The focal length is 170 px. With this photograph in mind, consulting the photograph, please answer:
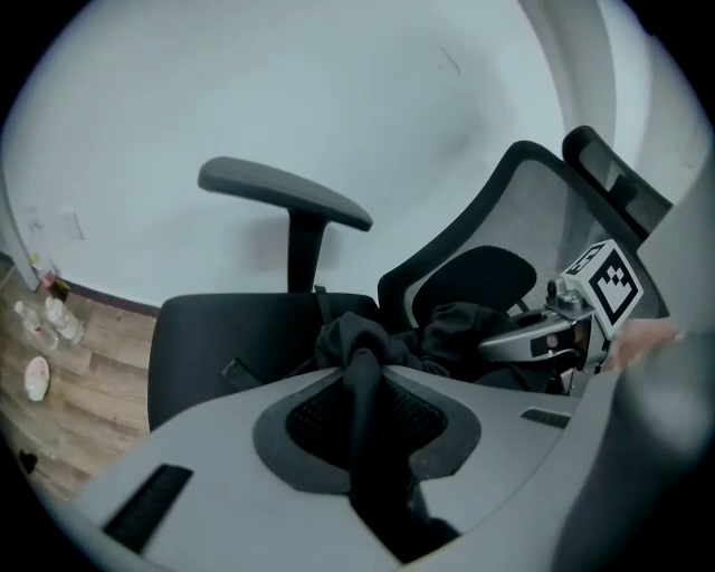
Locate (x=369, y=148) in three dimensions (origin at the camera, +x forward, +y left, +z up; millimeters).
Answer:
(260, -20, 254)

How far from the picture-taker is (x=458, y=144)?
10.83 inches

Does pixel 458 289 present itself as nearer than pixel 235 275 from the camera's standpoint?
Yes

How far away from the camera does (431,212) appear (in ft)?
1.33

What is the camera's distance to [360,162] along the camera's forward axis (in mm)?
278

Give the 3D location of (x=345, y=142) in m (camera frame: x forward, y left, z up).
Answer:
(0.244, 0.022, 0.253)

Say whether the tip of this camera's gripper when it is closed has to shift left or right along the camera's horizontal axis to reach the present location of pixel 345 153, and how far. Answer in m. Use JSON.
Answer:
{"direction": "left", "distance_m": 0.031}

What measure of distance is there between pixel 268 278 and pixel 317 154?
33.0 centimetres

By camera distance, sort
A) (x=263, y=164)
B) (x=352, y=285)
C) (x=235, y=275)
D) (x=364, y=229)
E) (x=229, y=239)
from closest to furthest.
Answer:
(x=263, y=164)
(x=364, y=229)
(x=229, y=239)
(x=235, y=275)
(x=352, y=285)

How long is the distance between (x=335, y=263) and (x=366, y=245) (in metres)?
0.10

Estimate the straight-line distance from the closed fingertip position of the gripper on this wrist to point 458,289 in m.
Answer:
0.25

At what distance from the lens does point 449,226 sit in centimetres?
30.5

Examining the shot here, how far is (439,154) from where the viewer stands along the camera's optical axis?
29.0 centimetres

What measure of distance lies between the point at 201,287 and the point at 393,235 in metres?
0.56

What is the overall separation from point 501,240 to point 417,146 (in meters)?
0.25

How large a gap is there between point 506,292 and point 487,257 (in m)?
0.07

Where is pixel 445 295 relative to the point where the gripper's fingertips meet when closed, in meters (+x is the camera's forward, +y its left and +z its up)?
(0.189, -0.156, 0.034)

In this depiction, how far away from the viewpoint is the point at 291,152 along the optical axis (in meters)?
0.23

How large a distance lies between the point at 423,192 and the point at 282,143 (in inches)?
12.46

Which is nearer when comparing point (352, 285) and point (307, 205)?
point (307, 205)

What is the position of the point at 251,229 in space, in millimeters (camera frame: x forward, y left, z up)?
(320, 230, 121)

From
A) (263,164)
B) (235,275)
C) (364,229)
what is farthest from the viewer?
(235,275)

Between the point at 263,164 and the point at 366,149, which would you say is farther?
the point at 366,149

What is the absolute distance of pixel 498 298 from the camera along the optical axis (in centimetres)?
24.4

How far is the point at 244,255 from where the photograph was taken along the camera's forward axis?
1.175 feet

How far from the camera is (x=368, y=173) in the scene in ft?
0.98
